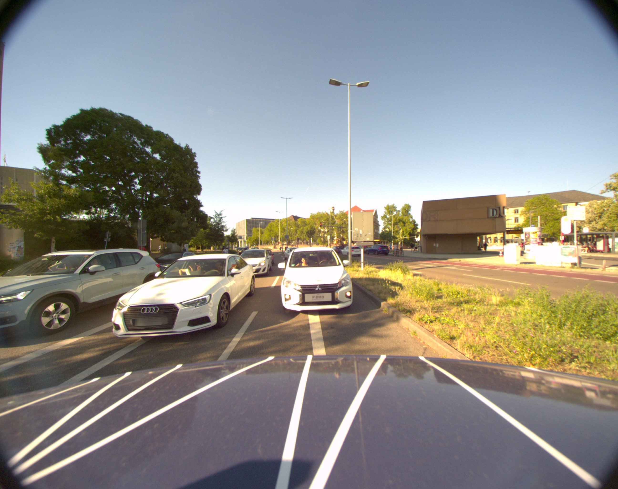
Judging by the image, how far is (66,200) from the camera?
9689mm

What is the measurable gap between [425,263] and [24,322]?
68.8 ft

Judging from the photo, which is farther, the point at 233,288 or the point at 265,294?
the point at 265,294

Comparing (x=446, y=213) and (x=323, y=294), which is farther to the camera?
(x=446, y=213)

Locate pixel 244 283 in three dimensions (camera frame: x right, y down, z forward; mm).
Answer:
(-1810, 1016, 6018)

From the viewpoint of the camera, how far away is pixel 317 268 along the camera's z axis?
642 centimetres

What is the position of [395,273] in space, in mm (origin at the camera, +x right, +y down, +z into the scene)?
(4081, 1278, 10387)

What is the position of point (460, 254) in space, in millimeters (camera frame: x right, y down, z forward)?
(20230, 1041, 29221)

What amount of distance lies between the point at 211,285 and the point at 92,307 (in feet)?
10.1

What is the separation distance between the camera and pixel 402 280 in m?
9.19

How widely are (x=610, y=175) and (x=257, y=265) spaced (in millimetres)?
84108

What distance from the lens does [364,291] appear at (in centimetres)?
717

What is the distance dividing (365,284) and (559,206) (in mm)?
114199

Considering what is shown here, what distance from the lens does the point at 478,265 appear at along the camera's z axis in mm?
16031

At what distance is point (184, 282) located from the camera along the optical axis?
543 cm

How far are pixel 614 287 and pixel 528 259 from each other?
46.2 feet

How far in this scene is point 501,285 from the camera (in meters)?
8.58

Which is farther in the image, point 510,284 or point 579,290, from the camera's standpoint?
point 510,284

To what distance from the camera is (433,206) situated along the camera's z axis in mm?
30189

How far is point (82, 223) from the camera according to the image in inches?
433

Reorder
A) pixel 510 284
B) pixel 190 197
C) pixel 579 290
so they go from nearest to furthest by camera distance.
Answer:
pixel 579 290 < pixel 510 284 < pixel 190 197

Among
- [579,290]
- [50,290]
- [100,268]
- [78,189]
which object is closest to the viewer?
[50,290]

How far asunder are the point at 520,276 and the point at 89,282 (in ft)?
53.2
